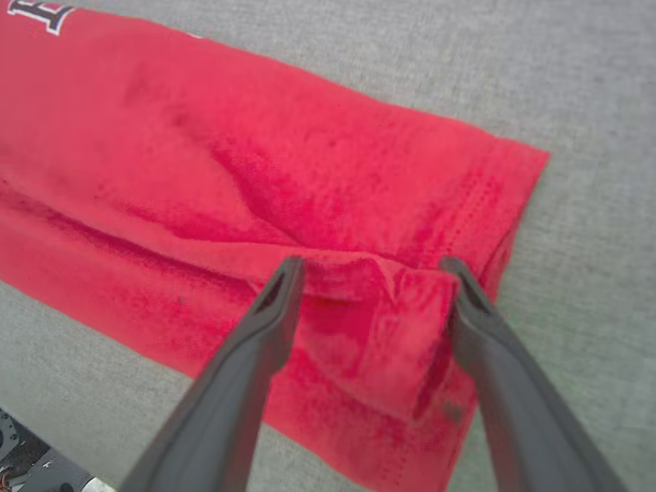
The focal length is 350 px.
Prompt: Under 13 inches from the camera, the garment at (269, 149)?
Response: Yes.

Prompt: Under 5 inches from the camera, point (35, 278)?
Response: No.

Prompt: Under 2 inches from the camera, point (484, 68)?
Response: No.

Prompt: Under 10 inches from the camera, point (350, 129)?
Response: Yes.

Prompt: Under 3 inches from the camera, point (86, 282)?
Response: No.

Prompt: Under 9.6 inches from the camera, point (225, 122)?
Response: Yes.

Prompt: Need the farther of point (373, 70) and point (66, 60) from the camera.
Response: point (66, 60)

Prompt: How far would I have to move to get from point (86, 282) to the garment at (269, 149) in a straight line in inches?
Response: 4.1

